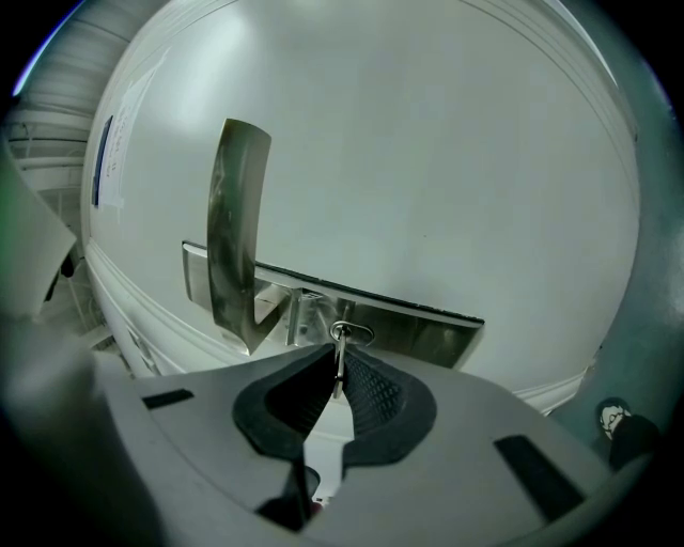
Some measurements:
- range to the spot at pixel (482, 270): 109 mm
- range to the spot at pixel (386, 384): 61 mm
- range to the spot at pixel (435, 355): 130 mm
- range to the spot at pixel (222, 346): 172 mm
